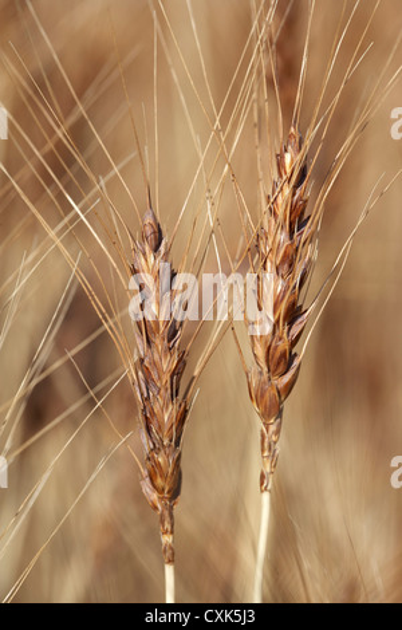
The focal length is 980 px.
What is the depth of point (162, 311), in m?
0.20
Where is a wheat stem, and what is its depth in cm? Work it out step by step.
Position in the image: (261, 546)
Edge pixels: (256, 602), (267, 491)
Apparent span = √((267 - 256)² + (602 - 491)²) = 112 px
Real span ≈ 2.4 cm
Distance = focal length × real span / apparent span = 980 × 2.4 / 112 = 21.0 cm
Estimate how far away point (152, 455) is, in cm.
20.9
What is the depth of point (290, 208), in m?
0.20
